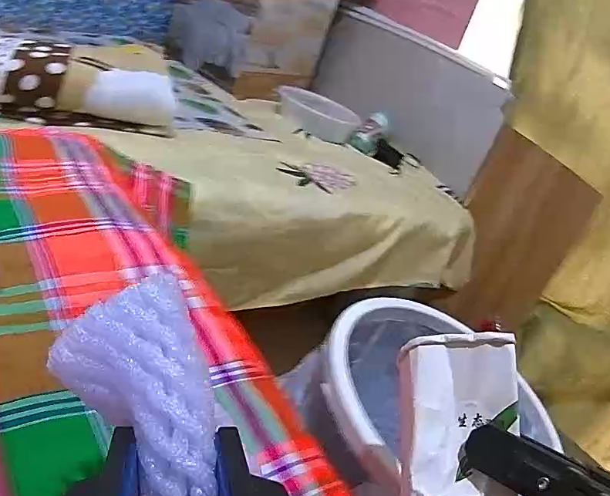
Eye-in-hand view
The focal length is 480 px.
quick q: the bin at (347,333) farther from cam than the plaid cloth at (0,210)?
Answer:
Yes
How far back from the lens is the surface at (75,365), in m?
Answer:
Around 0.107 m
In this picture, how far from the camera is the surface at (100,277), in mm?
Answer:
Around 267 mm
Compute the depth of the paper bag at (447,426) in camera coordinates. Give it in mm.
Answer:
Around 179 mm
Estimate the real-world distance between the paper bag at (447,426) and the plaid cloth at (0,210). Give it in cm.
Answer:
Around 30.4 cm
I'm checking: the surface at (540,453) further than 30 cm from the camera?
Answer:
No
